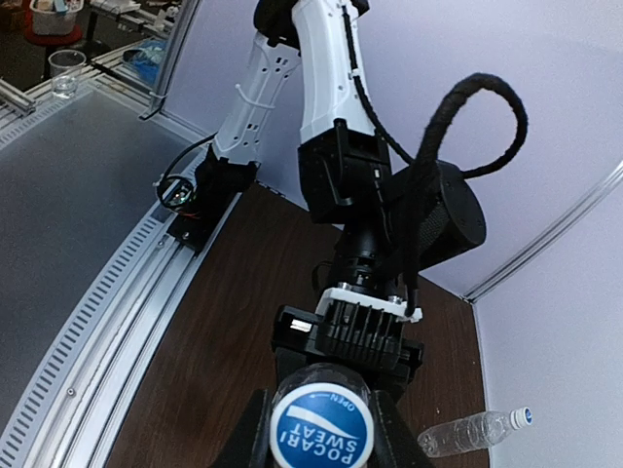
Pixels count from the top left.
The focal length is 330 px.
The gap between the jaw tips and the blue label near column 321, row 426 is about 2.3 cm.
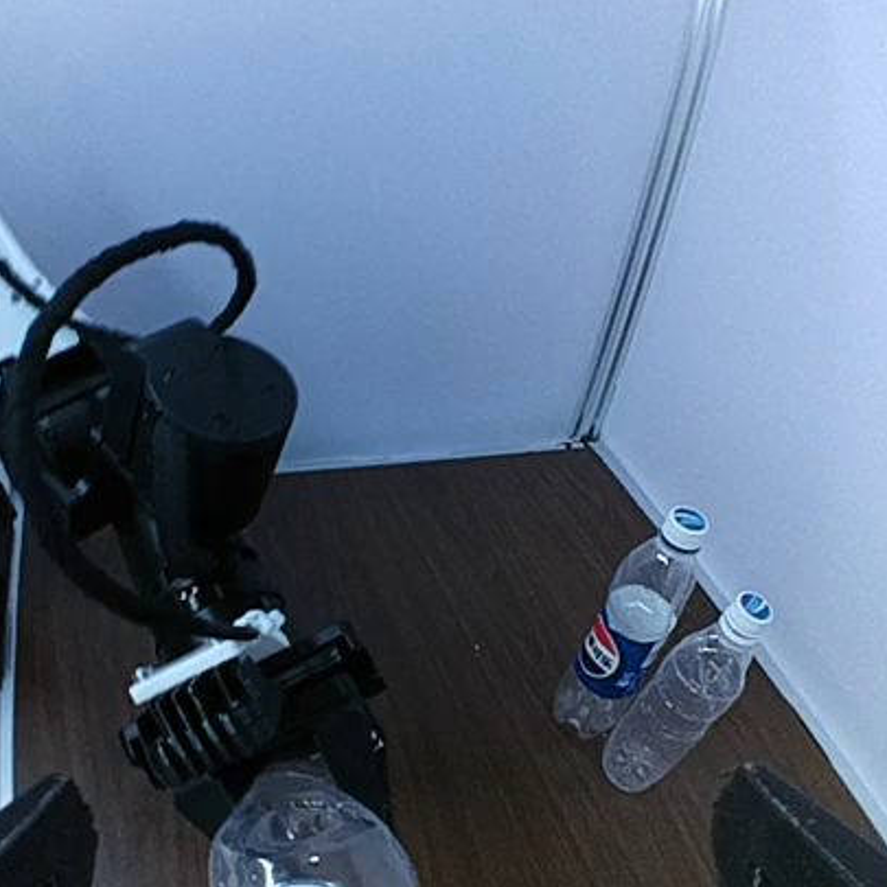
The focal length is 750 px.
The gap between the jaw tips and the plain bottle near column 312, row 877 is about 8.8 cm.
